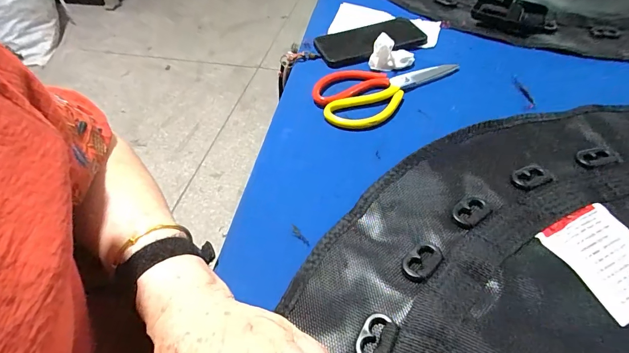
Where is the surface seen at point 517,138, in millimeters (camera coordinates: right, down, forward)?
(227, -43, 396)

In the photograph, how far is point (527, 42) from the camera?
0.562 meters

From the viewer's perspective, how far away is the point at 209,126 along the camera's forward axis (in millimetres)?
1550

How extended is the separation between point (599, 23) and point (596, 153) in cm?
33.1

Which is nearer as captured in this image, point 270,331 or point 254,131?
point 270,331

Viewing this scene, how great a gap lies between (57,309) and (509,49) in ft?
2.065

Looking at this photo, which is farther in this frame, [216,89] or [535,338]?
[216,89]

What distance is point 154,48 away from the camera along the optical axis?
2.073 meters

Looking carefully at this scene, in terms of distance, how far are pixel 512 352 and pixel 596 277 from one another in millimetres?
110

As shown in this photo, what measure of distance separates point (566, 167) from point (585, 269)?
0.124 metres

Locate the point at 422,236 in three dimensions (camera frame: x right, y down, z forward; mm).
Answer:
(99, 55, 324)

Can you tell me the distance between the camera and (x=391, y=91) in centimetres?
46.6

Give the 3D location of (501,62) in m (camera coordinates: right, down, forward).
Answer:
(0.280, -0.170, 0.529)

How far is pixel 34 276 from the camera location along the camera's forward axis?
0.605 ft

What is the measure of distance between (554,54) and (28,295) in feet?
2.159

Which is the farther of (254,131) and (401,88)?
(254,131)

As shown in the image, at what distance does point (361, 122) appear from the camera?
432 millimetres

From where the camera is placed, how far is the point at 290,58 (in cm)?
54.1

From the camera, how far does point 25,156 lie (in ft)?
0.659

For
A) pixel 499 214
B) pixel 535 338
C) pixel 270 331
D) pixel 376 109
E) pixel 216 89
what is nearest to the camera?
pixel 270 331

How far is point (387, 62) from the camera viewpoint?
19.76 inches

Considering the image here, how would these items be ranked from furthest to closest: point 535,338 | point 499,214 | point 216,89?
point 216,89, point 499,214, point 535,338

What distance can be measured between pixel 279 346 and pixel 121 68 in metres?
2.011
